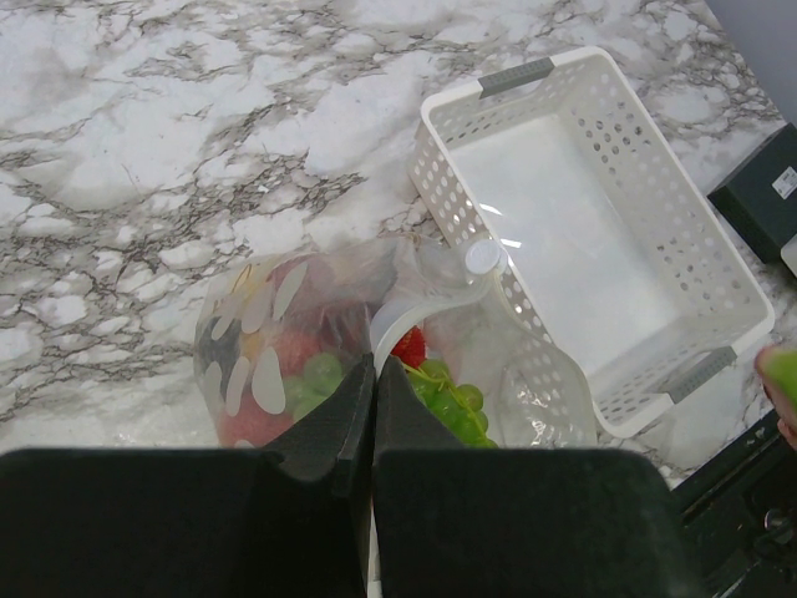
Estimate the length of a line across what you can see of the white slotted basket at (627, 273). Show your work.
True size ≈ 29.9 cm
Edge pixels: (482, 77), (690, 393)
Apparent size = √((690 − 482)² + (393 − 77)²) = 378 px
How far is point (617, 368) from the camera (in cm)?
45.5
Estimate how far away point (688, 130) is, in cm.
56.8
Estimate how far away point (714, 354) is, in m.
0.393
